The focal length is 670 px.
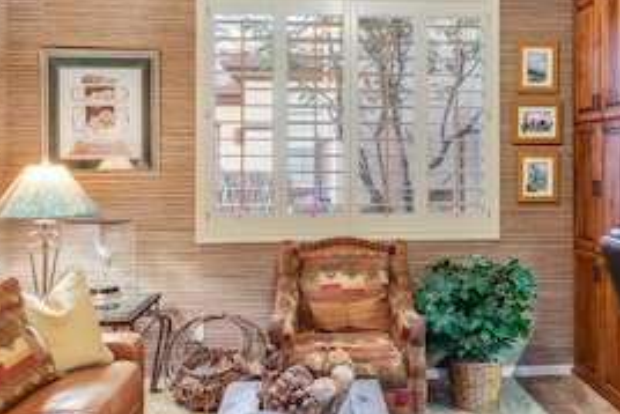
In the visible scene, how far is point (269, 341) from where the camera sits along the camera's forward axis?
3.20 metres

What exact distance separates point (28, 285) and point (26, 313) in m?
1.41

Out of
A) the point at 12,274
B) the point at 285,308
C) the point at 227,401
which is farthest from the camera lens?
the point at 12,274

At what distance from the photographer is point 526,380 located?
13.2ft

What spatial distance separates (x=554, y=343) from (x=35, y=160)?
3303 millimetres

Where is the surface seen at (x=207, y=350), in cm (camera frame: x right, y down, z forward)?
(-56, 79, 389)

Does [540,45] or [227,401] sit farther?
[540,45]

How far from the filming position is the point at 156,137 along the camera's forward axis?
13.1ft

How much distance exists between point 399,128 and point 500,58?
2.54 feet

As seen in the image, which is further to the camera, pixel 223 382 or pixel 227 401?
pixel 223 382

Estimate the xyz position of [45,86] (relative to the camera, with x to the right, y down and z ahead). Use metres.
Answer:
(-1.52, -0.71, 4.00)

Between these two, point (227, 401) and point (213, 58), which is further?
point (213, 58)

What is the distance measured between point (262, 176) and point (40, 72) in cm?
142

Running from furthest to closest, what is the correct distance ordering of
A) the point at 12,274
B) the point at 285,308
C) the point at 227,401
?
the point at 12,274
the point at 285,308
the point at 227,401

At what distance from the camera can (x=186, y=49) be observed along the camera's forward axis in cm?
398

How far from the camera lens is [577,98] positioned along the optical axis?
3920 millimetres

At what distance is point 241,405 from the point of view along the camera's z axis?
8.12ft

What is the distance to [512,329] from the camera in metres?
3.51

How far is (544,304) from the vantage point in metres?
4.07

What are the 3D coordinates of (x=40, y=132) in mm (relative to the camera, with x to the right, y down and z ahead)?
(-1552, -447, 4031)

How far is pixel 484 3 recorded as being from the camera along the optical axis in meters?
3.94

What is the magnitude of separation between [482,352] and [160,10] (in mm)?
2672

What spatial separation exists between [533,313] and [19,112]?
10.8 feet
